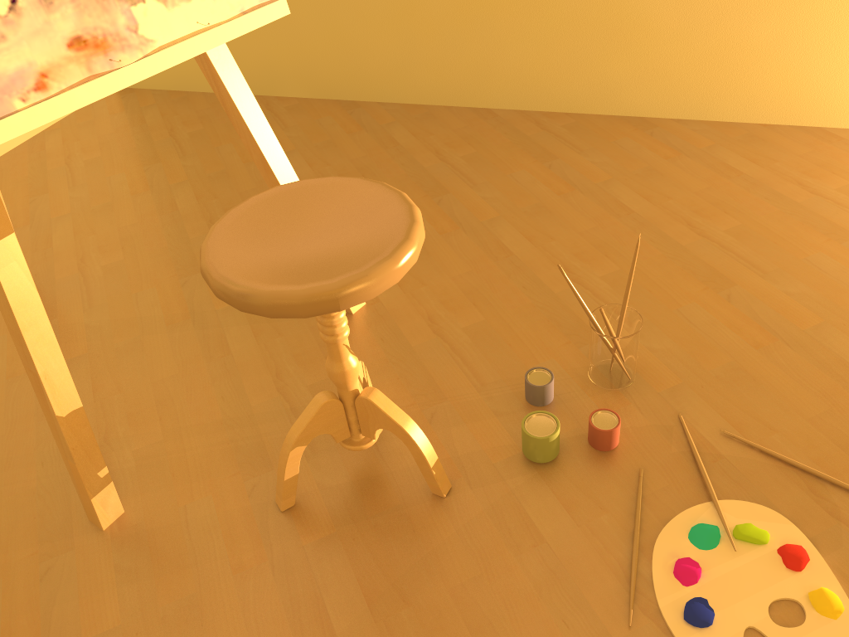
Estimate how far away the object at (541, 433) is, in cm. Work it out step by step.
Opposite edges: (540, 410), (540, 463)
Actual span: about 10.1 cm
Apparent span = 463 - 410 = 53 px
Focal length: about 740 px
Depth = focal length * actual span / apparent span = 740 * 10.1 / 53 = 141.0 cm
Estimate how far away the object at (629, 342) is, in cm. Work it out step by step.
Opposite edges: (618, 303), (607, 388)
Actual span: about 17.9 cm
Apparent span = sqrt((618 - 607)^2 + (388 - 303)^2) = 86 px
Depth = focal length * actual span / apparent span = 740 * 17.9 / 86 = 154.0 cm
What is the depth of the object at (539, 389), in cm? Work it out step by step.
Opposite edges: (539, 366), (539, 406)
Actual span: about 8.3 cm
Apparent span = 406 - 366 = 40 px
Depth = focal length * actual span / apparent span = 740 * 8.3 / 40 = 153.6 cm
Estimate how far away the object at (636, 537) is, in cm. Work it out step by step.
Opposite edges: (640, 469), (630, 625)
Actual span: about 27.1 cm
Apparent span = sqrt((640 - 630)^2 + (625 - 469)^2) = 156 px
Depth = focal length * actual span / apparent span = 740 * 27.1 / 156 = 128.6 cm
